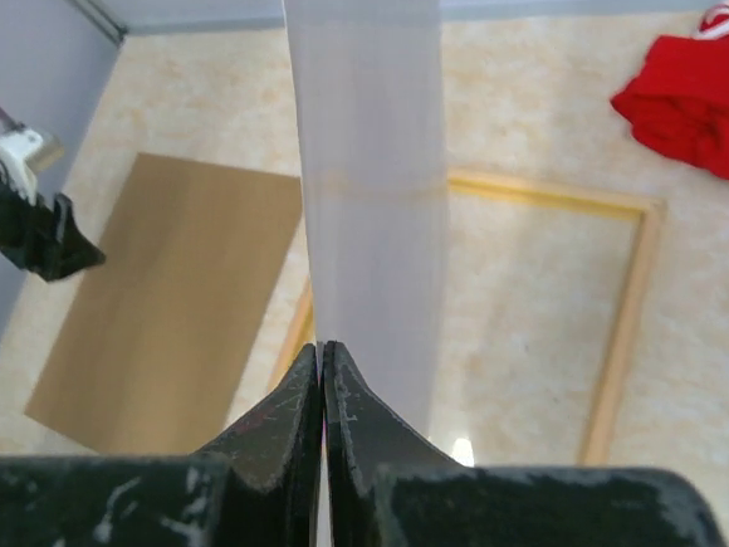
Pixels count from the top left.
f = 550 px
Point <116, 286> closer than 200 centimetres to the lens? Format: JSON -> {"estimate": true}
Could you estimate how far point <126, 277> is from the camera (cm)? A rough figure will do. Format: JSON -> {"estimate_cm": 73}
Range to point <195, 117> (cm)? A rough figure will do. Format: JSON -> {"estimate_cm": 78}
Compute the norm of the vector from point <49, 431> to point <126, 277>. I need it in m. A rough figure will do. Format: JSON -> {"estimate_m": 0.23}
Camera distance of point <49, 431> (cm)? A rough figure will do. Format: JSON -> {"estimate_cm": 69}
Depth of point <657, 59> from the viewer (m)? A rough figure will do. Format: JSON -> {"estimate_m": 0.54}
